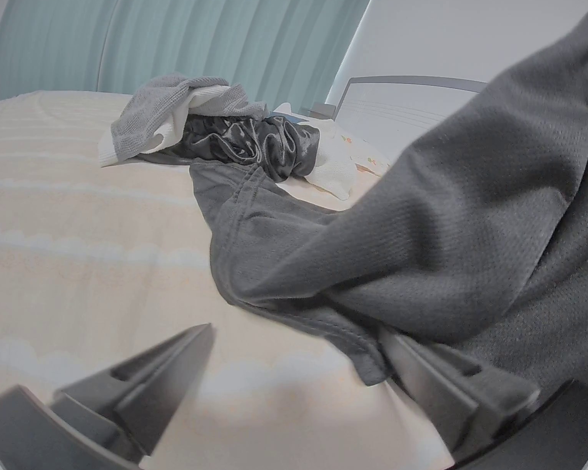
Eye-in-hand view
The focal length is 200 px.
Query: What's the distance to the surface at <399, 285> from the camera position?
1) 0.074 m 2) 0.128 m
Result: 1
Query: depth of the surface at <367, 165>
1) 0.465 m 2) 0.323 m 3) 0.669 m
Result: 3
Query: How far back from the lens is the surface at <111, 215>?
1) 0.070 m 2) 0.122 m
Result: 2
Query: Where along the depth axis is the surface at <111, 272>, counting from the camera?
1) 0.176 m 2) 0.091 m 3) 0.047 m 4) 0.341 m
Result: 2
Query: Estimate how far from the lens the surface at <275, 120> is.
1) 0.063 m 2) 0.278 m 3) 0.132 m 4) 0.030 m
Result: 2
